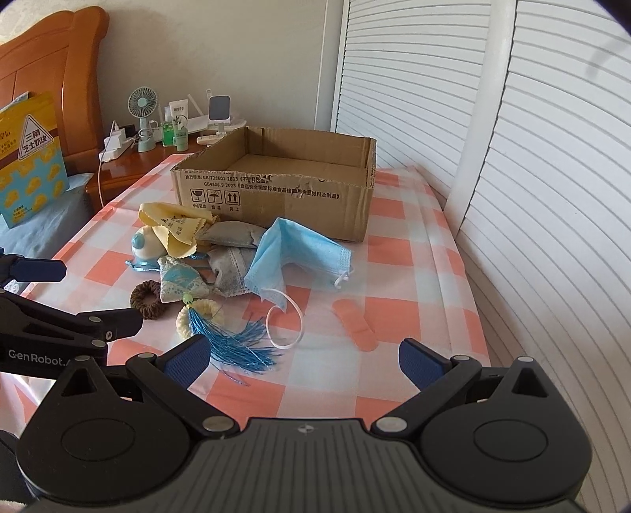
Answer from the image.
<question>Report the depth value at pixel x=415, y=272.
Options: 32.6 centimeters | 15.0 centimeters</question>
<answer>32.6 centimeters</answer>
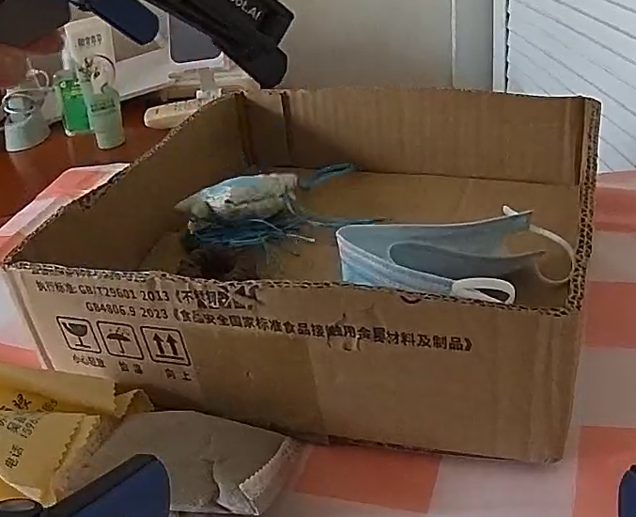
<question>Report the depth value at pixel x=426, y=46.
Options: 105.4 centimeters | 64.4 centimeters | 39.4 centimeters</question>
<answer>105.4 centimeters</answer>
